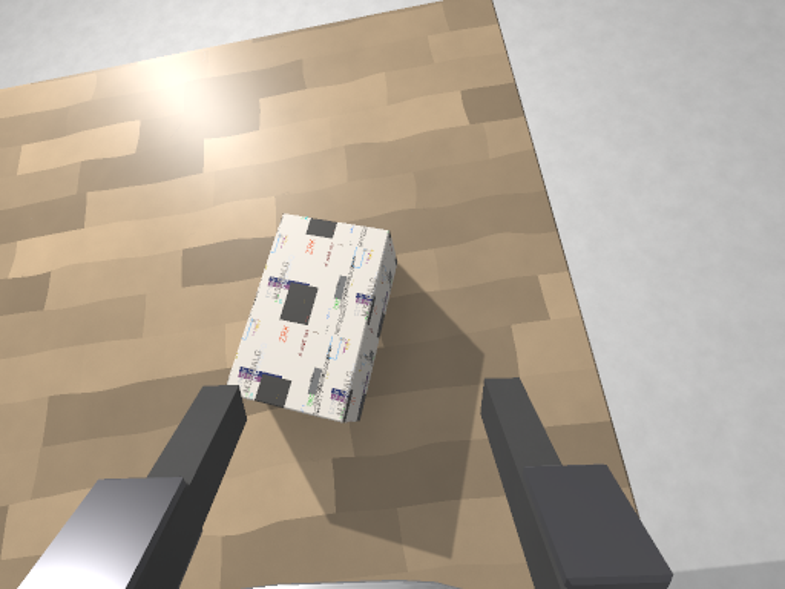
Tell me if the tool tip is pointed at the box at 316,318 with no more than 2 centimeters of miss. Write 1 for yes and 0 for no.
0
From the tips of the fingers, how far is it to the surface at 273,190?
~22.6 centimeters
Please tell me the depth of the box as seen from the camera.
~22.9 centimeters
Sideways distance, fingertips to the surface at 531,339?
10.8 centimeters to the right
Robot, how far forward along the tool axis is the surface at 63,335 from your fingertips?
~14.3 centimeters
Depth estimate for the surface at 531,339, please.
~26.6 centimeters
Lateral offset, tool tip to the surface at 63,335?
23.9 centimeters to the left
